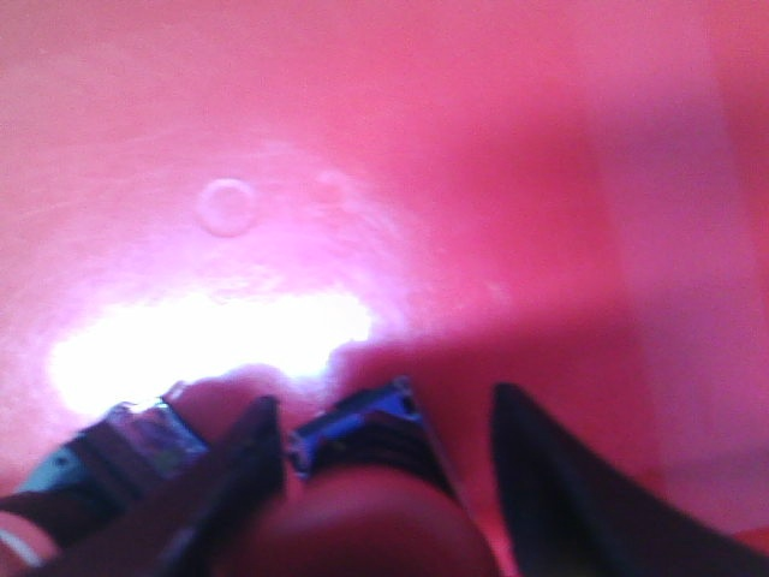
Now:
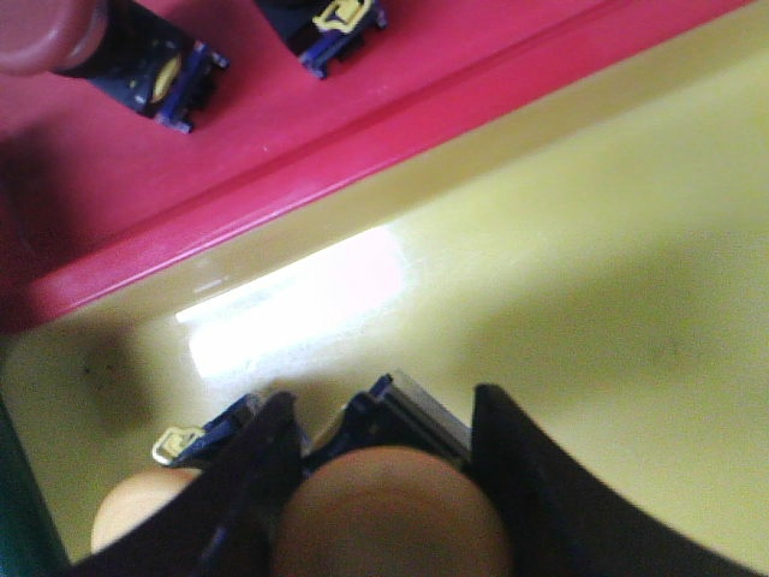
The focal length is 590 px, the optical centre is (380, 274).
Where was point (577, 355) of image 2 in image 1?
out of view
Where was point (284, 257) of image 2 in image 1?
out of view
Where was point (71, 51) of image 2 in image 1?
out of view
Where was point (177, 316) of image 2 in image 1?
out of view
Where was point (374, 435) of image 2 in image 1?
moved
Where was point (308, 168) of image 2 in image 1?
out of view
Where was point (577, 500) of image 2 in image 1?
on the gripper
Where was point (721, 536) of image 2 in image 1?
out of view
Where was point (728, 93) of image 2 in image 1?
out of view
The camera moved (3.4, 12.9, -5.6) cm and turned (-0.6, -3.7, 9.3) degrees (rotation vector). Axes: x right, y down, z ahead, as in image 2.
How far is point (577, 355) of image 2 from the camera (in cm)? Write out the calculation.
Same point in image 1: out of view, so can't triangulate
Estimated depth ≈ 20.4 cm
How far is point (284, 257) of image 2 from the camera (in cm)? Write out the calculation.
Same point in image 1: out of view, so can't triangulate
Estimated depth ≈ 21.6 cm
